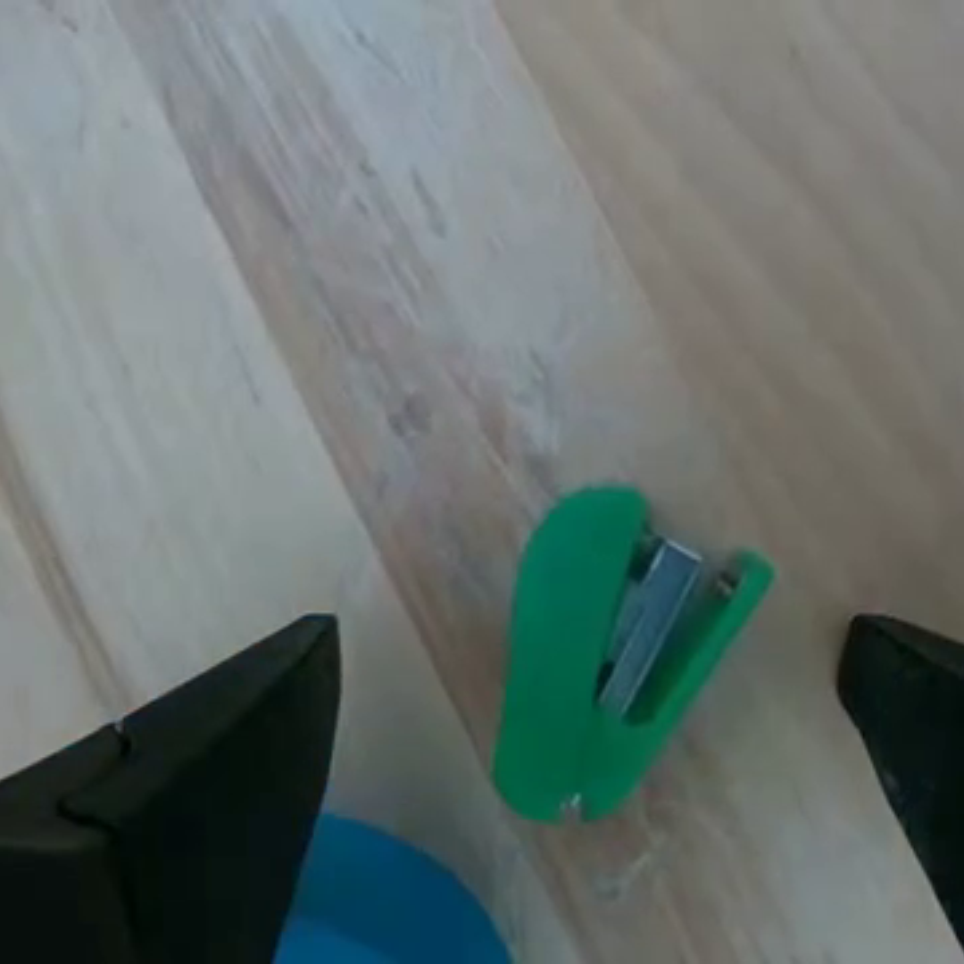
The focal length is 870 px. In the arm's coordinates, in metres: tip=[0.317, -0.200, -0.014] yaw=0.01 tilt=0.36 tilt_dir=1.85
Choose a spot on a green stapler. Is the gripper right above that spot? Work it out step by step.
Green stapler: at (614, 644)
Spot straight below the gripper: (593, 641)
Offset right in the picture ≈ 0.003 m
Offset up in the picture ≈ 0.002 m
Picture right, in the arm's axes = (cos(yaw), sin(yaw)) = (cos(0.01), sin(0.01)) = (1.000, 0.010)
Picture up, in the arm's axes = (-sin(yaw), cos(yaw)) = (-0.010, 1.000)
Move = offset right × picture right + offset up × picture up = 0.003 × (1.000, 0.010) + 0.002 × (-0.010, 1.000) = (0.003, 0.002) m
Target = tip + move = (0.317, -0.200) + (0.003, 0.002) = (0.320, -0.198) m
Distance to move = √(0.003² + 0.002²) = 0.004 m
Lined up (within 0.02 m)? 0.004 < 0.02, so yes
